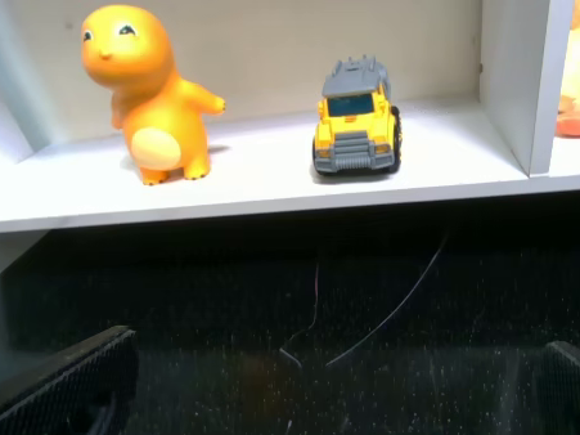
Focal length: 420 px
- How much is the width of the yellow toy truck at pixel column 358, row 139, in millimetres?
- 58 millimetres
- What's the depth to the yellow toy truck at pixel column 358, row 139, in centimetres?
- 28.4 centimetres
